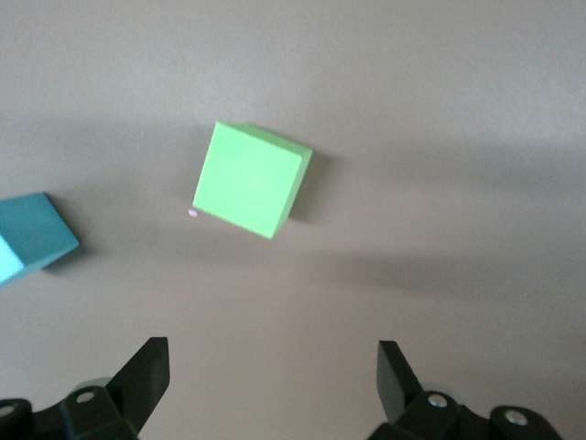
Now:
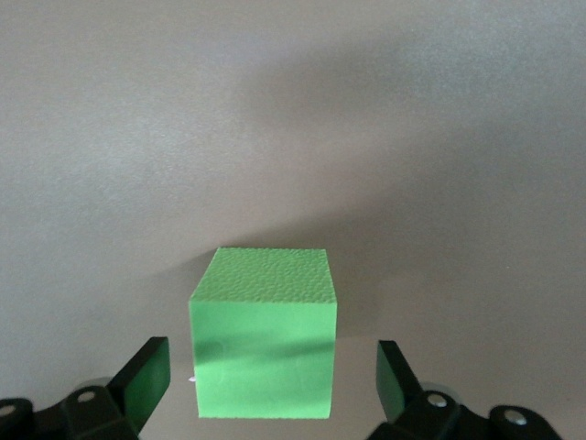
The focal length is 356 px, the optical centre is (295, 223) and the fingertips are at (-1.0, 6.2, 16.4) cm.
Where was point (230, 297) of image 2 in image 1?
[240, 130]
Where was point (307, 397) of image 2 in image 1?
[261, 212]
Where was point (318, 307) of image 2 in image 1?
[289, 155]
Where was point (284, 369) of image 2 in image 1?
[254, 187]
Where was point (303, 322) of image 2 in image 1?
[276, 162]
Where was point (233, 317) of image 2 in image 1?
[237, 143]
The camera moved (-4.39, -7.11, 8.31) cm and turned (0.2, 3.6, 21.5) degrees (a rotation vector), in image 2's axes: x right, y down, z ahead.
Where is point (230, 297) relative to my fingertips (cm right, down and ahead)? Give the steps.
In image 1: (240, 130)
Lens distortion: small
Corrected for the turn = (240, 130) rotated by (-0.2, -3.6, -21.5) degrees = (187, 161)
Parallax in y = 161 − 297 = -136 px
Pixels from centre = 161 − 223 = -62 px
Depth = (focal length × move down − pixels from centre × move ahead) ÷ parallax = (356 × (-7.11) − (-62) × 8.31) ÷ (-136) = (-2531.16 − (-515.22)) ÷ (-136) = -2015.94 ÷ (-136) = 14.8 cm
Right of the camera = (x − centre x) × depth ÷ focal length = (230 − 295) × 14.8 ÷ 356 = -2.7 cm
Down from the camera = (y − centre y) × depth ÷ focal length = (297 − 223) × 14.8 ÷ 356 = 3.1 cm
From the fingertips = (right, down, depth) − fingertips = (-2.7, 3.1, 14.8) − (-1.0, 6.2, 16.4) = (-1.7, -3.1, -1.6) cm
Between the fingers? no
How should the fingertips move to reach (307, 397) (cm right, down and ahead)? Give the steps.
In image 1: (261, 212)
Lens distortion: small
Corrected for the turn = (261, 212) rotated by (-0.2, -3.6, -21.5) degrees = (237, 231)
Parallax in y = 231 − 397 = -166 px
Pixels from centre = 231 − 223 = 8 px
Depth = (focal length × move down − pixels from centre × move ahead) ÷ parallax = (356 × (-7.11) − 8 × 8.31) ÷ (-166) = (-2531.16 − 66.48) ÷ (-166) = -2597.64 ÷ (-166) = 15.6 cm
Right of the camera = (x − centre x) × depth ÷ focal length = (307 − 295) × 15.6 ÷ 356 = 0.5 cm
Down from the camera = (y − centre y) × depth ÷ focal length = (397 − 223) × 15.6 ÷ 356 = 7.6 cm
From the fingertips = (right, down, depth) − fingertips = (0.5, 7.6, 15.6) − (-1.0, 6.2, 16.4) = (1.5, 1.4, -0.8) cm
Between the fingers? maybe
